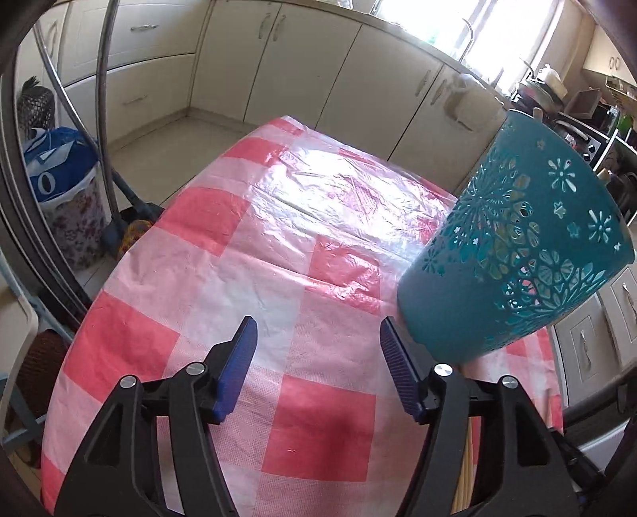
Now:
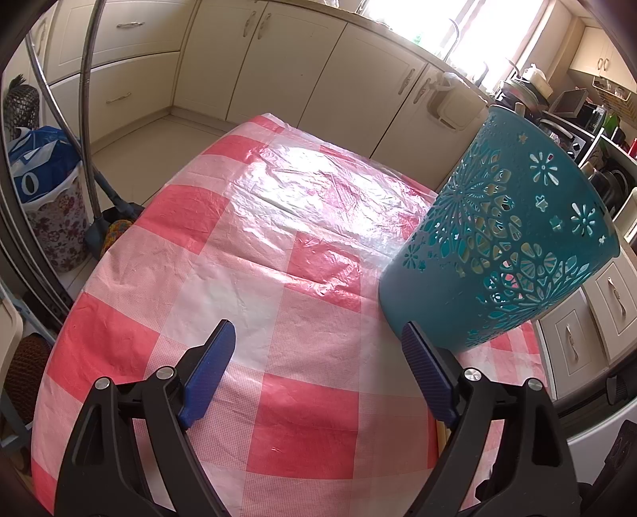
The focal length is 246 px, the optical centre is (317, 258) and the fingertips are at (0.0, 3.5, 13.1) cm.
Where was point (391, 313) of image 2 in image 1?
[410, 317]
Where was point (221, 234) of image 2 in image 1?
[243, 237]
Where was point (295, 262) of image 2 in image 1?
[316, 265]
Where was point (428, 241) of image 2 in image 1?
[447, 246]
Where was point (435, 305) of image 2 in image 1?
[453, 309]
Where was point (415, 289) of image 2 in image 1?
[434, 294]
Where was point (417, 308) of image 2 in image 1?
[435, 313]
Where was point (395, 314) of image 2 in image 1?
[413, 319]
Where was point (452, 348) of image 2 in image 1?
[468, 353]
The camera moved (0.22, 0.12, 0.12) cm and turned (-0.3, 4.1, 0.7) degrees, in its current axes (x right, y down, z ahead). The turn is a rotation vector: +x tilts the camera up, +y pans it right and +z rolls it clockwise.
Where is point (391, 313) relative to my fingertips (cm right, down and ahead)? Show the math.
Same point in image 1: (410, 317)
Lens distortion: small
With the camera's turn undone = (410, 317) rotated by (0.3, -4.1, -0.7) degrees = (391, 313)
Disparity in x = 391 − 391 = 0 px, too small to triangulate
Depth by eye ≈ 16.9 cm
Right of the camera ≈ 5.4 cm
Down from the camera ≈ 4.0 cm
Offset = (right, down, depth) − fingertips = (5.4, 4.0, 16.9) − (0.0, 3.5, 13.1) = (5.4, 0.5, 3.8) cm
Between the fingers? no
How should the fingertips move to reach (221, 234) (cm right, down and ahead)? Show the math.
Same point in image 1: (243, 237)
Lens distortion: small
With the camera's turn undone = (243, 237) rotated by (0.3, -4.1, -0.7) degrees = (223, 236)
Disparity in x = 223 − 221 = 2 px, too small to triangulate
Depth by eye ≈ 15.7 cm
Right of the camera ≈ -6.4 cm
Down from the camera ≈ -1.6 cm
Offset = (right, down, depth) − fingertips = (-6.4, -1.6, 15.7) − (0.0, 3.5, 13.1) = (-6.4, -5.1, 2.6) cm
Between the fingers? no
